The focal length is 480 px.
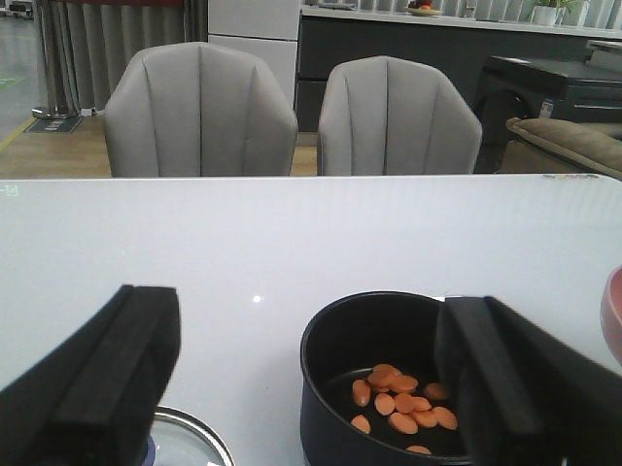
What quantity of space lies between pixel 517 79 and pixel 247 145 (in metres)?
1.371

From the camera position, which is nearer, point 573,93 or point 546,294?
point 546,294

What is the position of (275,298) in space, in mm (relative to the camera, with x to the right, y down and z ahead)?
(-42, 101, 551)

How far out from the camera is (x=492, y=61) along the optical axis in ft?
7.354

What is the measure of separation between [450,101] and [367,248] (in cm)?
80.2

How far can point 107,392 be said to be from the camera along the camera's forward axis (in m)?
0.072

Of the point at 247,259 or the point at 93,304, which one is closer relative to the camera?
the point at 93,304

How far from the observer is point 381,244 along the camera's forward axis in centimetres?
69.4

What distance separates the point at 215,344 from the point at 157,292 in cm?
39.9

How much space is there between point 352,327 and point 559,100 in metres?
1.762

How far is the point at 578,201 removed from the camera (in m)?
0.905

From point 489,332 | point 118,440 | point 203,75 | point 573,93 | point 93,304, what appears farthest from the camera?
point 573,93

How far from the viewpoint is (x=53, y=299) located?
0.519 m

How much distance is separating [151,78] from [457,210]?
825mm

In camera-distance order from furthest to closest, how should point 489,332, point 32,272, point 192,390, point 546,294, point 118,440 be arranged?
point 546,294 > point 32,272 > point 192,390 > point 489,332 > point 118,440

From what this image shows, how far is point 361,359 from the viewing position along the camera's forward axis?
44.9 centimetres

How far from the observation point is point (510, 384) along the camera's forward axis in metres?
0.081

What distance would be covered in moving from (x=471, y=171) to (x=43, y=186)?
1043 mm

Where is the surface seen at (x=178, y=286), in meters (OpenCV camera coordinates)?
(-0.156, 0.088, 0.558)

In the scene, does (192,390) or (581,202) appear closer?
(192,390)

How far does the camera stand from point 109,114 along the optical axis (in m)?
1.122

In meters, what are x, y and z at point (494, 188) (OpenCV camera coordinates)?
(0.356, -0.044, 0.933)

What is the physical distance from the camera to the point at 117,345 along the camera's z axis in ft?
0.266
